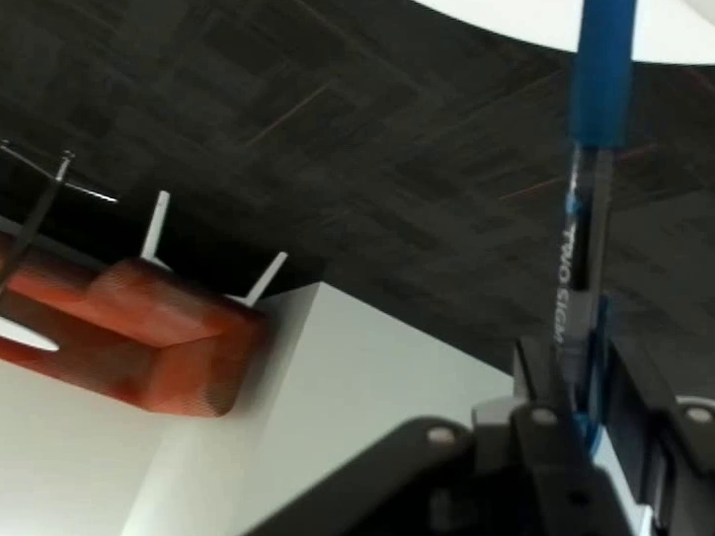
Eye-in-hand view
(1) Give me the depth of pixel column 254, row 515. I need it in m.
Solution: 3.4
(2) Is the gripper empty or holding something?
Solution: Holding a pen
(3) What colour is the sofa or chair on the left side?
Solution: It is reddish orange.
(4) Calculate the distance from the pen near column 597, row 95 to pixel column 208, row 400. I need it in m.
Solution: 3.8
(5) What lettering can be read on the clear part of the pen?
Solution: "TWO SIGM"
